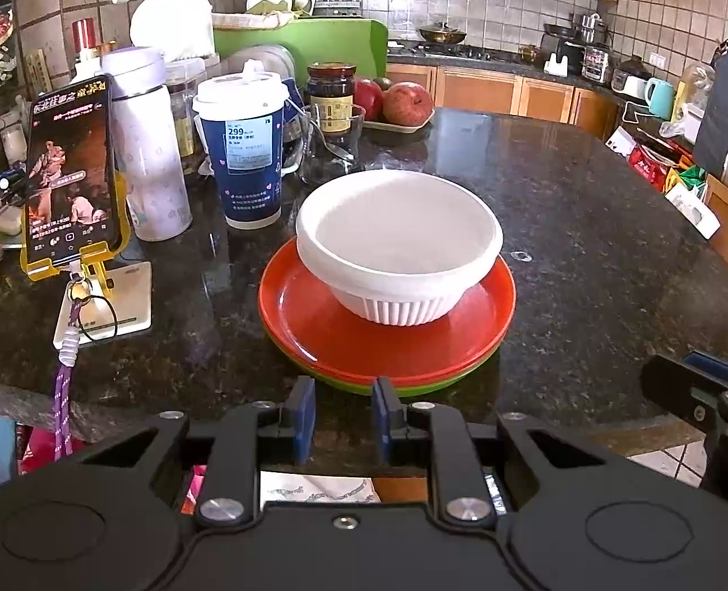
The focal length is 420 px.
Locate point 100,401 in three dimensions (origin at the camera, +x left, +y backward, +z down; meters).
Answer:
(0.177, -0.235, 0.073)

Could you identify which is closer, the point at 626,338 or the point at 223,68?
the point at 626,338

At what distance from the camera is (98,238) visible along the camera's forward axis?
0.814 ft

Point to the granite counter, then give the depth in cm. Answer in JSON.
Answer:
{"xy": [596, 238], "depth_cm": 42.6}

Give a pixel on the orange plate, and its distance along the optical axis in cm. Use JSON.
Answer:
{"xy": [321, 316], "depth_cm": 29.2}

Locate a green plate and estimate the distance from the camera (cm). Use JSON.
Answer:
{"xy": [433, 386], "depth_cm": 24.2}

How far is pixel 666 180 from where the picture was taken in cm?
173.4

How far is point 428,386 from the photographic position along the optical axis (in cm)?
23.9

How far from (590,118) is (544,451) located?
10.553 ft

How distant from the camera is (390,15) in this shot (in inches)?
105.66

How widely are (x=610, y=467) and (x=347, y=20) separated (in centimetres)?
82.6

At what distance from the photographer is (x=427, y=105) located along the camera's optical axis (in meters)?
0.618

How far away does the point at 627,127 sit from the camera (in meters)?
2.112

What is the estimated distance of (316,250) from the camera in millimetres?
225

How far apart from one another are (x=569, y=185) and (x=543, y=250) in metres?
0.217

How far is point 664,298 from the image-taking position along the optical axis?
34.2 cm

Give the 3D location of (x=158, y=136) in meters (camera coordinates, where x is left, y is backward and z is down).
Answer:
(0.189, -0.333, -0.146)

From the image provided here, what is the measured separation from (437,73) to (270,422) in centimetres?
281.7

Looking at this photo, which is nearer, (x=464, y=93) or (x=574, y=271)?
(x=574, y=271)

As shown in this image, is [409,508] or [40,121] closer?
[409,508]
